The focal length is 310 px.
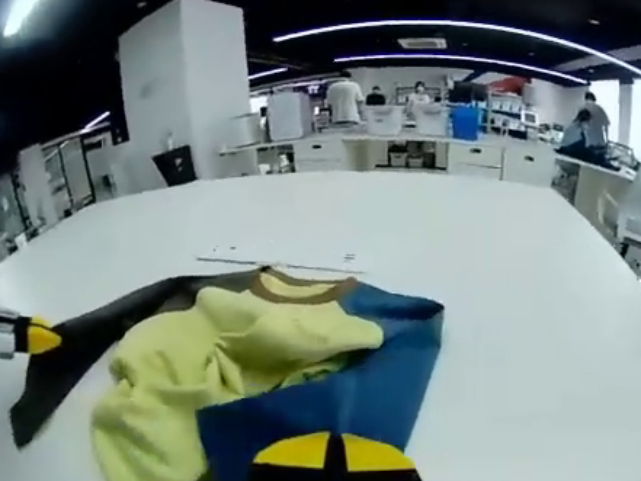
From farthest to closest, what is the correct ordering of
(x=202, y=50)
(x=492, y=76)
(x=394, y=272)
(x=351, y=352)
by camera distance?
(x=492, y=76), (x=202, y=50), (x=394, y=272), (x=351, y=352)

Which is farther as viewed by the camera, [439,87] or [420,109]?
[439,87]

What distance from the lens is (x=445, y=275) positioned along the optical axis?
360 mm

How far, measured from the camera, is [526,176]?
1.75 meters

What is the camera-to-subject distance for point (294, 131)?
2.30 m

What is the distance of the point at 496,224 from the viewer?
0.50 m

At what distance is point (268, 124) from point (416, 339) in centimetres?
239.7

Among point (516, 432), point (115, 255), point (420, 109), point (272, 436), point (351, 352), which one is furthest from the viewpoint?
point (420, 109)

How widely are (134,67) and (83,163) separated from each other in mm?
3491

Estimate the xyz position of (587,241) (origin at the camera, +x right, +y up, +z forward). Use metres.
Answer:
(0.498, 0.024, 0.413)

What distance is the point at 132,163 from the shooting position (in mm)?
2785

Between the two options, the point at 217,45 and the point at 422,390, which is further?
the point at 217,45

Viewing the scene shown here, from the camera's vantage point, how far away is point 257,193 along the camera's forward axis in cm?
83.6

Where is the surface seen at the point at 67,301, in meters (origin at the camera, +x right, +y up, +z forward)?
(-0.478, -0.089, 0.423)

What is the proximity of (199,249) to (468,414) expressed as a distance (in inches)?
19.41

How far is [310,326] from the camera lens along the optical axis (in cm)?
23.1

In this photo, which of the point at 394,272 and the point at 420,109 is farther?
the point at 420,109

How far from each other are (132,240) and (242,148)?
78.02 inches

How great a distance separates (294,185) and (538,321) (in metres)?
0.73

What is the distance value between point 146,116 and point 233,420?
3.23 meters

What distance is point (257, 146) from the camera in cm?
238.6

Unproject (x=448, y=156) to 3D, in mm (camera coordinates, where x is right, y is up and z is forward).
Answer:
(863, 606, 1926)

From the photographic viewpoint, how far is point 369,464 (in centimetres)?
7.5
